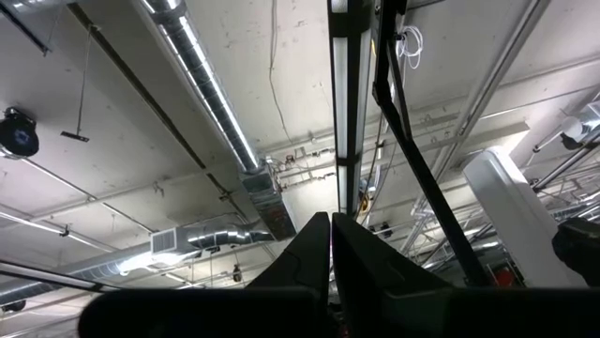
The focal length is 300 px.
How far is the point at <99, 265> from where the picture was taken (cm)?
295.5 centimeters
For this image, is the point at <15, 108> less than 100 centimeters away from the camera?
Nope
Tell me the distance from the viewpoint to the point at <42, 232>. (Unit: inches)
97.0 inches
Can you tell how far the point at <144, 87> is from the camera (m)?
1.708 meters
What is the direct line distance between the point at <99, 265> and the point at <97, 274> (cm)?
11.4 centimeters
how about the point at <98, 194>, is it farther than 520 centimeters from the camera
Nope
